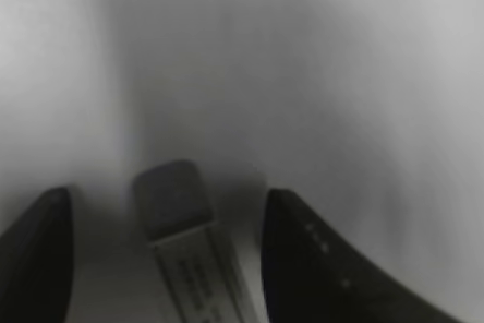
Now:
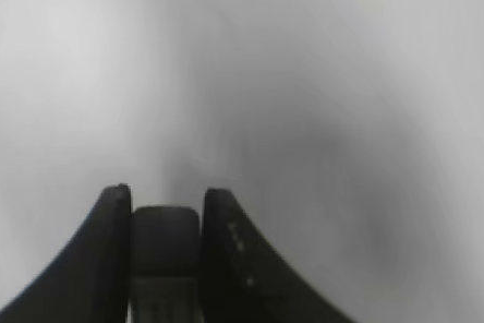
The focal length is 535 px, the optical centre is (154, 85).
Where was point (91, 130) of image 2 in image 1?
out of view
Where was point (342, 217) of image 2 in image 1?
[345, 95]
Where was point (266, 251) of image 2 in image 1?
on the gripper
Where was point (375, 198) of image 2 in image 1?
[400, 71]
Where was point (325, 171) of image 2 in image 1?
[338, 23]
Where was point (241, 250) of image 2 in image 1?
on the gripper
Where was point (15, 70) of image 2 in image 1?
out of view
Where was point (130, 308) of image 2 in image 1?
on the gripper
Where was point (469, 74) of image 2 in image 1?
out of view
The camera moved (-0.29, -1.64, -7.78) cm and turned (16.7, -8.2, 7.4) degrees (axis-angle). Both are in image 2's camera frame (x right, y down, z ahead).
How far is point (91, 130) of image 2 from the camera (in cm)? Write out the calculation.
Same point in image 1: out of view, so can't triangulate
Depth: about 19.1 cm
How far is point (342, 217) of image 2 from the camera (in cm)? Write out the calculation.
Same point in image 1: (345, 95)
Lens distortion: small
Corrected for the turn = (345, 95) rotated by (-16.7, 8.2, -7.4) degrees = (458, 229)
Disparity in x = 458 - 342 = 116 px
Pixels from centre = 458 - 154 = 304 px
Depth = (focal length * move right - pixels from centre * move ahead) / disparity = (535 * (-0.29) - 304 * (-7.78)) / 116 = (-155.15 - (-2365.12)) / 116 = 2209.97 / 116 = 19.1 cm
